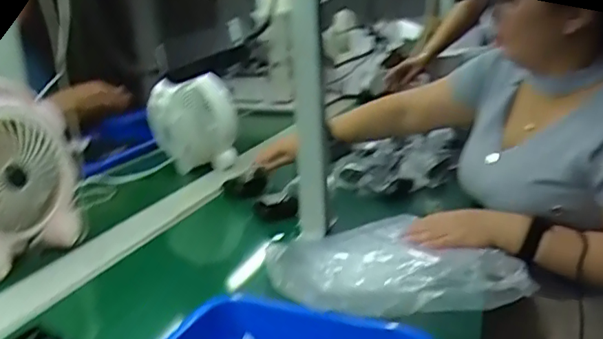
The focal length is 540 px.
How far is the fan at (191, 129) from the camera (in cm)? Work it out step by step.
Opposite edges: (189, 79), (189, 172)
Actual span: about 21.6 cm
Apparent span = 172 - 79 = 93 px
Depth = focal length * actual span / apparent span = 540 * 21.6 / 93 = 125.4 cm
